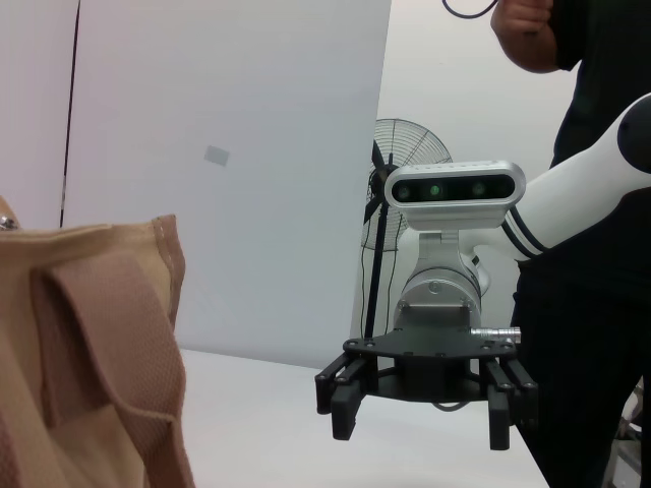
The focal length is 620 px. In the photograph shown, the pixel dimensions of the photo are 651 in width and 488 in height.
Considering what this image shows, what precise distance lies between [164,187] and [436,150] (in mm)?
1596

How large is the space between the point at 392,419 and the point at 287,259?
26.3cm

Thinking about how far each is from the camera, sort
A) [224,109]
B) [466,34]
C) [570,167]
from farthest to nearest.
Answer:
[466,34] → [224,109] → [570,167]

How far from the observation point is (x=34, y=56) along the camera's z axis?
0.74 metres

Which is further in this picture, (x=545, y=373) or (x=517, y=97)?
(x=517, y=97)

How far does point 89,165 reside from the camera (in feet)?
2.77

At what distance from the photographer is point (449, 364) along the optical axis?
33.0cm

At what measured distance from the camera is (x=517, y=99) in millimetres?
2237

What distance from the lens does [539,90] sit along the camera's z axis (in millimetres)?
2232

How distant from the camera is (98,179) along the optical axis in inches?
33.30

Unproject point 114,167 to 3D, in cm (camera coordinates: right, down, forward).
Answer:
(-27.6, -10.7, 84.2)

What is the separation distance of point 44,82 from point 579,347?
80.6cm

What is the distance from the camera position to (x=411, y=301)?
0.42 metres

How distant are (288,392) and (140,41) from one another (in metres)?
0.49

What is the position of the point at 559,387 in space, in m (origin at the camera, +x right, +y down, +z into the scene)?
(0.359, 0.211, 0.930)

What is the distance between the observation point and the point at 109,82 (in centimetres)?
82.6

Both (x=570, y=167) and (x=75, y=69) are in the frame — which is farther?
(x=75, y=69)

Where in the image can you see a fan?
[407, 153]
